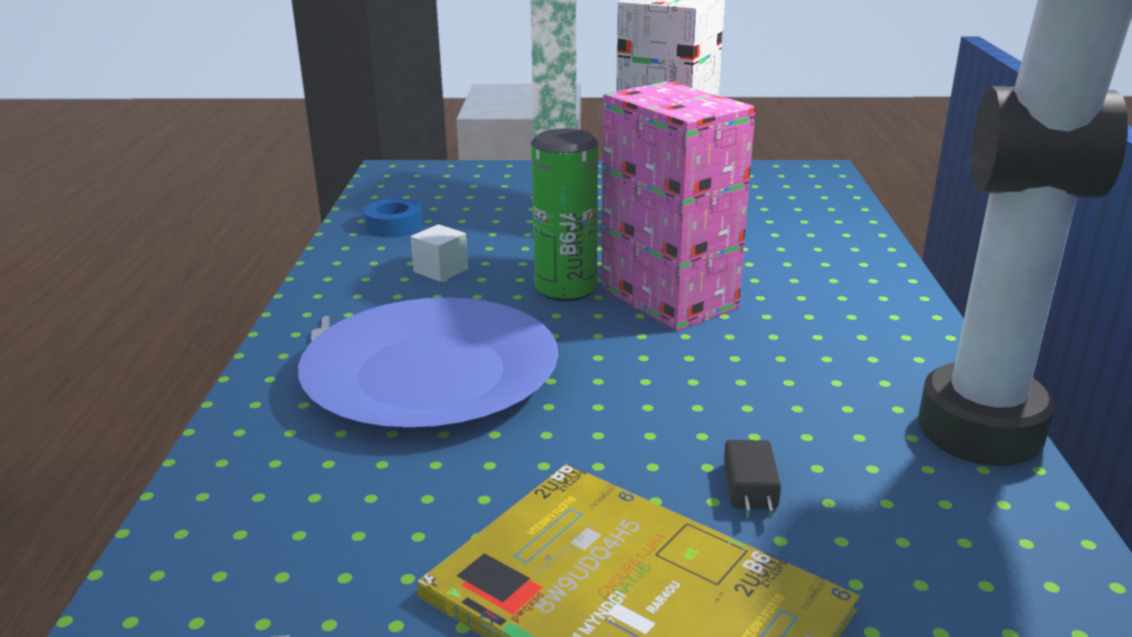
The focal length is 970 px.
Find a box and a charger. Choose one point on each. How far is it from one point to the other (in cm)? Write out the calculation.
Box: at (675, 201), depth ≈ 71.8 cm
Charger: at (752, 475), depth ≈ 56.5 cm
Difference in the image plane ≈ 18.0 cm
Depth difference = 71.8 - 56.5 = 15.3 cm
Distance = √(difference in the image plane² + depth difference²) = √(18.0² + 15.3²) = 23.6 cm
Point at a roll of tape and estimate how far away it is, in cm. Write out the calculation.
Pixel: (393, 218)
Edges: (365, 221), (421, 214)
Size in pixels = √((421 - 365)² + (221 - 214)²) = 56 px
Physical size ≈ 5.3 cm
Depth = focal length · physical size / size in pixels = 970 · 5.3 / 56 = 91.8 cm
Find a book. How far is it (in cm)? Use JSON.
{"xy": [623, 574], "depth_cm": 50.6}
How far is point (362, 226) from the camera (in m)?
0.961
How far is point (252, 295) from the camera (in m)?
2.939
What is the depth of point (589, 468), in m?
0.604
